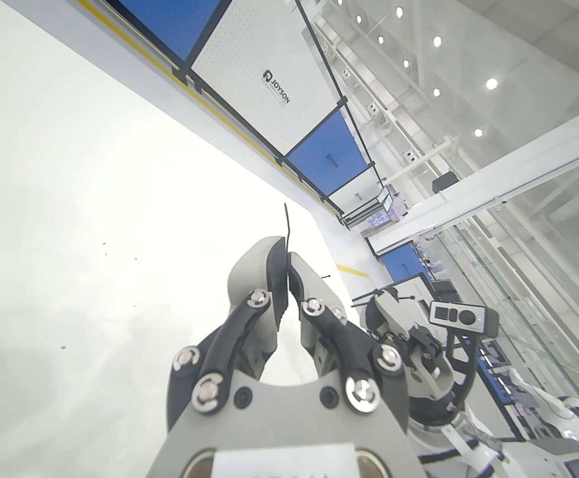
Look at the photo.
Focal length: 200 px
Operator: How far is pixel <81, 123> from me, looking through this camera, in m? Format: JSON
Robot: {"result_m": 0.214}
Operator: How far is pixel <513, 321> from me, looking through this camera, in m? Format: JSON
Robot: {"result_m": 3.536}
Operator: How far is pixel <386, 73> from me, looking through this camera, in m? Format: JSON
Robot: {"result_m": 4.139}
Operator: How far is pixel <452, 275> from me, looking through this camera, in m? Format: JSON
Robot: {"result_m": 3.827}
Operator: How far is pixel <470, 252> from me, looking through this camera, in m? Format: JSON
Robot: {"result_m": 3.854}
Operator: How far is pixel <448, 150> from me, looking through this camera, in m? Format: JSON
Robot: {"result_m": 3.658}
